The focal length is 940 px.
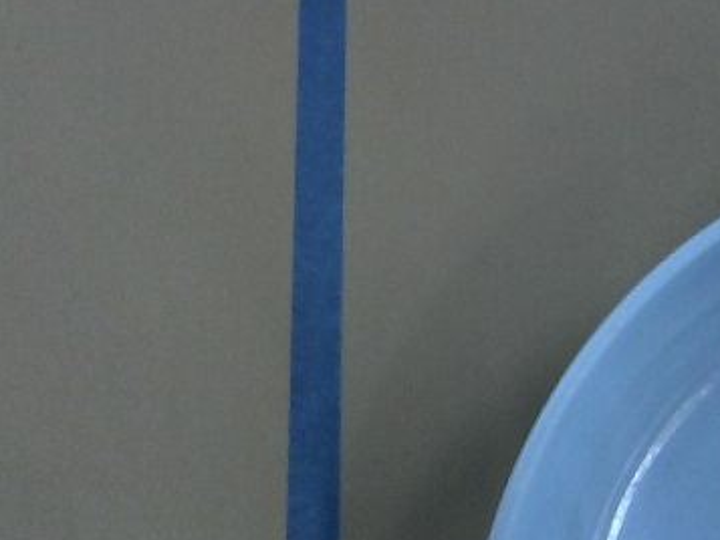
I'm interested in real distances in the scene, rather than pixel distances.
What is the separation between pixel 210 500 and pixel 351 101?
8.3 cm

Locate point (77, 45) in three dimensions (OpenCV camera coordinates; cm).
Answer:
(-5.8, -4.6, 19.4)

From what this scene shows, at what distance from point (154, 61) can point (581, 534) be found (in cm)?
12.5

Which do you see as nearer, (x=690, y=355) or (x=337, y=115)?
(x=690, y=355)

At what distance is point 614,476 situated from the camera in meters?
0.170

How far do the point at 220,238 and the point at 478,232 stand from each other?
52 millimetres

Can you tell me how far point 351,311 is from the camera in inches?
7.32

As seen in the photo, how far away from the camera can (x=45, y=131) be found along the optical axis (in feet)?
0.629

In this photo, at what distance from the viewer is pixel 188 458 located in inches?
7.17

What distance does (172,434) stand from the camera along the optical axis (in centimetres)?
18.3

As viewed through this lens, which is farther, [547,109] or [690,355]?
[547,109]

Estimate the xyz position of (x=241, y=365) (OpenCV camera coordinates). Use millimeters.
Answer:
(-23, 19, 185)

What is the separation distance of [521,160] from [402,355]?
0.047 metres

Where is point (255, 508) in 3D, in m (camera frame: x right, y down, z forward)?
(-0.020, 0.045, 0.181)

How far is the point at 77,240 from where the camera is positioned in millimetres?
188

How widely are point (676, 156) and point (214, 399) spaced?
0.105 metres

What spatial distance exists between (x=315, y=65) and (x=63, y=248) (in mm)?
62

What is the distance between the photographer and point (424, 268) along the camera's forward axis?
187 mm

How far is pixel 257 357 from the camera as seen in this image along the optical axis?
0.185 m

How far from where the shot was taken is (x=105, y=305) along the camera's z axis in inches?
7.35
